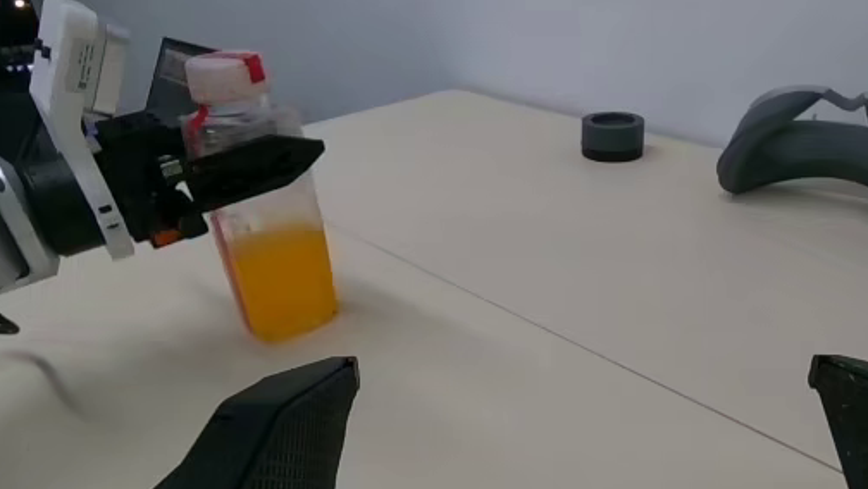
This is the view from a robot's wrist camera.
open gripper how much for the white cap? Answer: roughly 1.4 inches
Estimate the distance between the camera and the bottle. Answer: roughly 14.7 inches
What's the distance from my viewpoint to the white cap? Answer: roughly 12.9 inches
